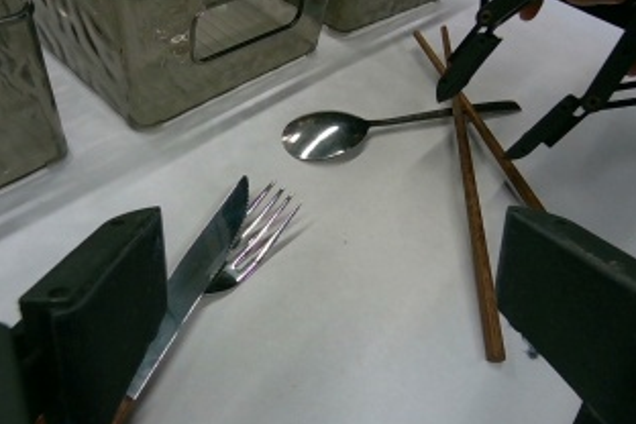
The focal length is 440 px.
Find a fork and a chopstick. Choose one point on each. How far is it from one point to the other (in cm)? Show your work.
Fork: at (266, 223), depth ≈ 21.2 cm
Chopstick: at (526, 194), depth ≈ 24.9 cm
Difference across the image ≈ 14.6 cm
Depth difference = 24.9 − 21.2 = 3.7 cm
Total distance = √(difference across the image² + depth difference²) = √(14.6² + 3.7²) = 15.1 cm
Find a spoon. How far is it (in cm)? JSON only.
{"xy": [323, 133], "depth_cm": 25.7}
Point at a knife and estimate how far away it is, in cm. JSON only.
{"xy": [200, 266], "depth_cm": 18.2}
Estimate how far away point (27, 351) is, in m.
0.064
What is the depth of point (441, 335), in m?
0.191
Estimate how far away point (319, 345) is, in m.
0.178
